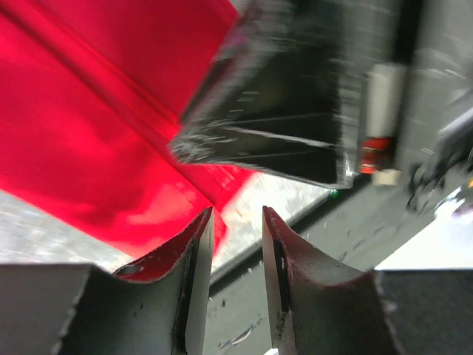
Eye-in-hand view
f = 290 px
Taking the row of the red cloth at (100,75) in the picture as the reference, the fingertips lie below it.
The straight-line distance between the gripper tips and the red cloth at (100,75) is 10.4 centimetres.
